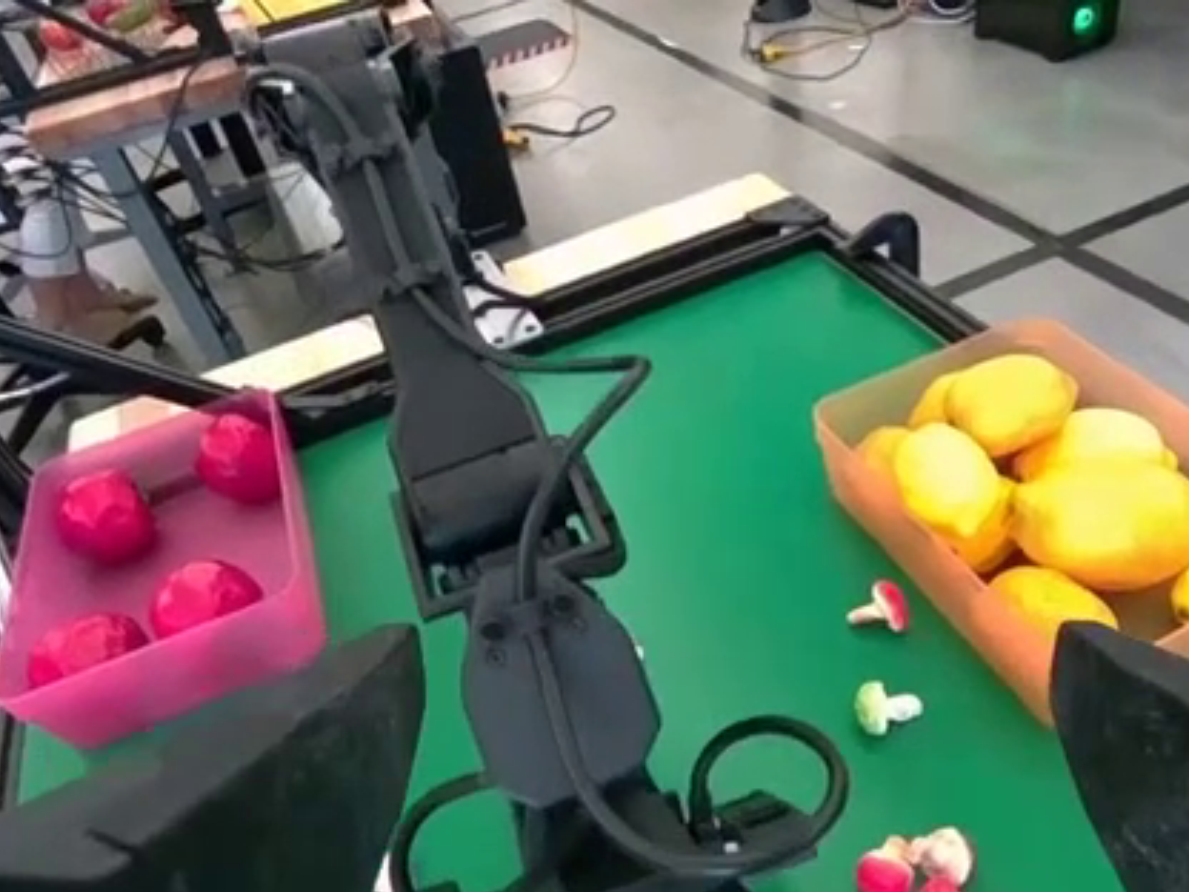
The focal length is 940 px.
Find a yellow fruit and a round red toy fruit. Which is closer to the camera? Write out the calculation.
Yellow fruit: pixel (1110, 518), depth ~ 49.3 cm
Round red toy fruit: pixel (210, 587), depth ~ 59.4 cm
Depths: 49.3 < 59.4
Closer to the camera: yellow fruit
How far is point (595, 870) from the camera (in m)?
0.33
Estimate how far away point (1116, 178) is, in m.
2.70
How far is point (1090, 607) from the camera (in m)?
0.48
